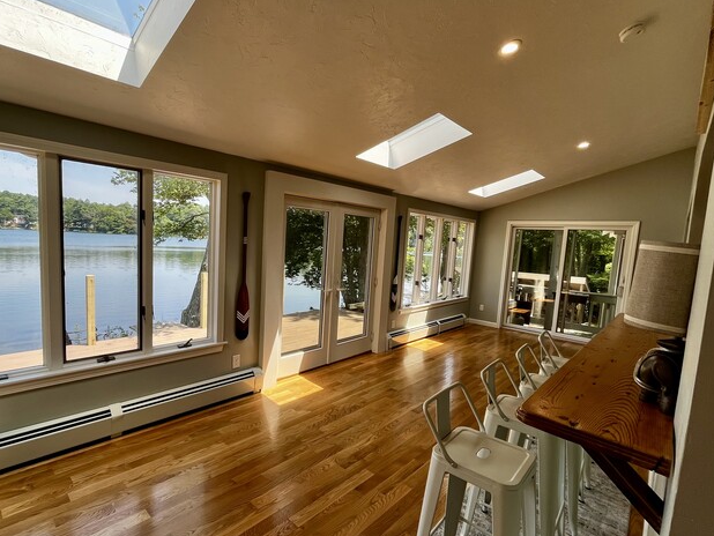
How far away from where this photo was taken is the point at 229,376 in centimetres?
331

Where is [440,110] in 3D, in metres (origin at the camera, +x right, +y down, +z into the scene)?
(0.62, -1.20, 2.92)

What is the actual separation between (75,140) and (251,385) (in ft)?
8.04

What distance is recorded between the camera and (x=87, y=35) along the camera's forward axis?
6.17 ft

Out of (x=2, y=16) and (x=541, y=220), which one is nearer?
(x=2, y=16)

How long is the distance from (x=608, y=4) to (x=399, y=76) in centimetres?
107

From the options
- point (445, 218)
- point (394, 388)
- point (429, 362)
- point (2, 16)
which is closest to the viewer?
point (2, 16)

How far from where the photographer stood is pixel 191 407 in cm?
296

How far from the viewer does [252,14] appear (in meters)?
1.70

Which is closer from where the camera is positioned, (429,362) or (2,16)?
(2,16)

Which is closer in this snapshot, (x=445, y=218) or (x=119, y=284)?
(x=119, y=284)

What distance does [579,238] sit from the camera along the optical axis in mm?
6525

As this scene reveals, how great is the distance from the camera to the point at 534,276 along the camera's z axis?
699 centimetres

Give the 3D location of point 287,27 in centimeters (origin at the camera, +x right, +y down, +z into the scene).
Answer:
(-35, -118, 181)

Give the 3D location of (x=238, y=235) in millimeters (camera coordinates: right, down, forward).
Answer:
(-1108, -300, 3310)

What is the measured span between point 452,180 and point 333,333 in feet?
8.19

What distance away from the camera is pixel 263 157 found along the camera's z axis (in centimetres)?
339

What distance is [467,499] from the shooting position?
6.96ft

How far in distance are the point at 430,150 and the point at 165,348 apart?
312 centimetres

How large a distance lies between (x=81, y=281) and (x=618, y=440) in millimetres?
3036

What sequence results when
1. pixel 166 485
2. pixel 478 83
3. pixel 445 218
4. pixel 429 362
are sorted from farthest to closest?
pixel 445 218
pixel 429 362
pixel 478 83
pixel 166 485

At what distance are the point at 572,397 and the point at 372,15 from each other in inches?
73.2

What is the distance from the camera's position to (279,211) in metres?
3.58
